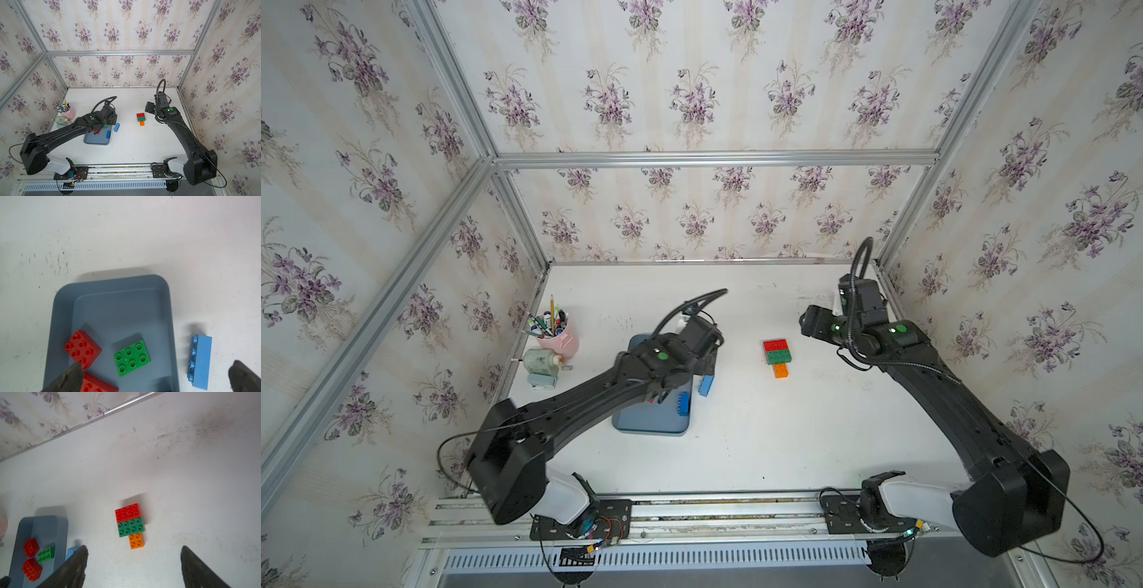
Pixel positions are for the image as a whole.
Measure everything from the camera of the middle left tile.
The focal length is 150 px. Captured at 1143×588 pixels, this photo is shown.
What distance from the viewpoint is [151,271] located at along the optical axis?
278 millimetres

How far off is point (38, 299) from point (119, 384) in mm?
212

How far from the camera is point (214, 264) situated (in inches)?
9.77

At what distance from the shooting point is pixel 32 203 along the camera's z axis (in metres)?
0.397

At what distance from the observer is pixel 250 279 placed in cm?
22.6

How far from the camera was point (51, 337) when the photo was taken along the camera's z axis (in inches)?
10.25

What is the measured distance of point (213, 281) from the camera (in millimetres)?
242

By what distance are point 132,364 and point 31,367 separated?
17.9 centimetres

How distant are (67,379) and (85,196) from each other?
38.3cm

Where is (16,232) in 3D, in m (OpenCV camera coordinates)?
(-0.253, -0.132, 0.384)

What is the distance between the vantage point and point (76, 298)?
0.987ft

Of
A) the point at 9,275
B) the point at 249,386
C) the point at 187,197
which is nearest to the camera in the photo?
the point at 249,386

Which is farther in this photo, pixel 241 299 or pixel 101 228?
pixel 101 228

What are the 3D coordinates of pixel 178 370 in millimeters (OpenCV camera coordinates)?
(76, 111, 229)

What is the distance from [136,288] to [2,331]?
258 mm

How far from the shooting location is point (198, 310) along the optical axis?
23.9 centimetres

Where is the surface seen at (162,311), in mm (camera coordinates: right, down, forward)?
(58, 27, 255)

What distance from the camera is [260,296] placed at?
0.216 metres

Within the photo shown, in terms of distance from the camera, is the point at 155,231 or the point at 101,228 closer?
the point at 155,231

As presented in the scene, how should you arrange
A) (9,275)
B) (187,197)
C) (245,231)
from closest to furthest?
(245,231) → (187,197) → (9,275)

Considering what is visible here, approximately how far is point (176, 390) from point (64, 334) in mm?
198

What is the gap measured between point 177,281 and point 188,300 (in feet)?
0.125

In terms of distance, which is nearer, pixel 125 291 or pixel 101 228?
pixel 125 291
